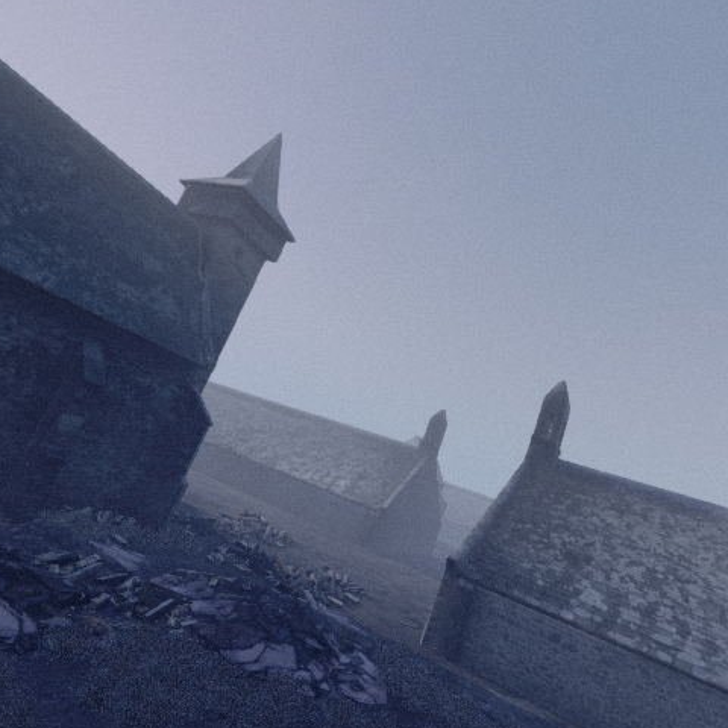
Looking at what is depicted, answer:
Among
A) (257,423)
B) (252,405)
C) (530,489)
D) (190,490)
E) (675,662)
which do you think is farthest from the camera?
(252,405)

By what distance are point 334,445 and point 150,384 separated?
28.0 meters

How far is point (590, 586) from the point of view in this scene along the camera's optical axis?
16851 millimetres

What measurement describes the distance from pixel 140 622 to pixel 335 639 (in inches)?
223

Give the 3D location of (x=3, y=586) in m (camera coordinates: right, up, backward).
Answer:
(-7.27, -4.56, -10.63)

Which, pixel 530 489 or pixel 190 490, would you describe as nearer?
pixel 530 489

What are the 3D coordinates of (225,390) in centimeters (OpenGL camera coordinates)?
(-1586, -323, -5874)

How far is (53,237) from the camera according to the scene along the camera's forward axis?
16985mm

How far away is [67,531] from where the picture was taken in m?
15.1

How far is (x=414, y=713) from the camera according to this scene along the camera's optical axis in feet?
39.1

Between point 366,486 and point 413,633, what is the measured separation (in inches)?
854

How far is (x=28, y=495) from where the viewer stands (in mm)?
15754

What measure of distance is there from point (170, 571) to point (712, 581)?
19160 millimetres

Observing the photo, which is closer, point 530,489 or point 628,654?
point 628,654

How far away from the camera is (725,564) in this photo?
1711cm

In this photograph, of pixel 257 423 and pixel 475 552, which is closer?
pixel 475 552

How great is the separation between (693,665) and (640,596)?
2.59 m

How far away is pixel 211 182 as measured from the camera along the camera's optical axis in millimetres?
24295

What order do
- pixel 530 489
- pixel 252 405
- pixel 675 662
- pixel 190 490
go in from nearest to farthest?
pixel 675 662, pixel 530 489, pixel 190 490, pixel 252 405

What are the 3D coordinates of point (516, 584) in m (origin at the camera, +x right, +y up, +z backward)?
(5.67, -8.16, -17.23)

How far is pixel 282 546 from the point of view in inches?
1022

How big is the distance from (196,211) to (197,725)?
21.5m

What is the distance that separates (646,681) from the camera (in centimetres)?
1427
